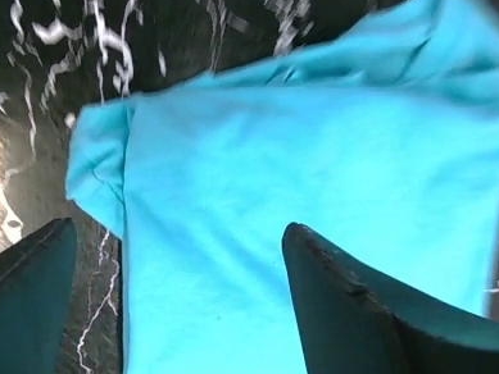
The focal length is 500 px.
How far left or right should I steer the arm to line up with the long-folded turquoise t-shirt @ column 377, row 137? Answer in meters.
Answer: Around 0.103 m right.
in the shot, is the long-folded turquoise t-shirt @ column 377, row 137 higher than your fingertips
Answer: Yes.
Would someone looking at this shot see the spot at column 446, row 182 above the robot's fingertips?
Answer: Yes.
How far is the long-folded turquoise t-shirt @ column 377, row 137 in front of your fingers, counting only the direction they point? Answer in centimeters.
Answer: The long-folded turquoise t-shirt @ column 377, row 137: 10.6 cm.
